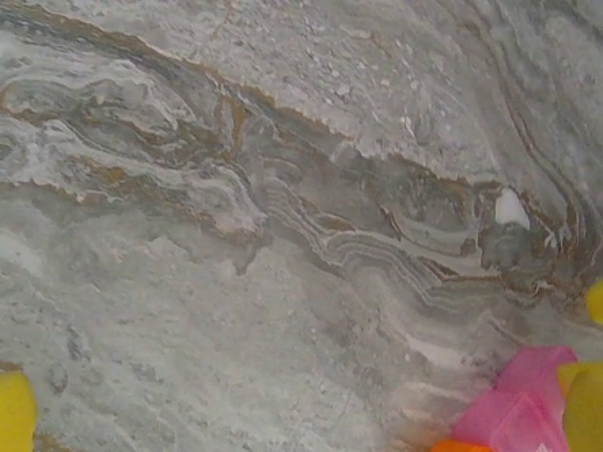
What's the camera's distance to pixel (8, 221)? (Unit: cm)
15.1
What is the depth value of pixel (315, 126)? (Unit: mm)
205
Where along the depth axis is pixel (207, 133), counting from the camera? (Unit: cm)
18.4
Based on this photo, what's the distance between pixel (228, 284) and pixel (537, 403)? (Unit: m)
0.121
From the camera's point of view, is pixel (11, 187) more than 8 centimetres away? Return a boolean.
True
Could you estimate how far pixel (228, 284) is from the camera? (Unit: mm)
178
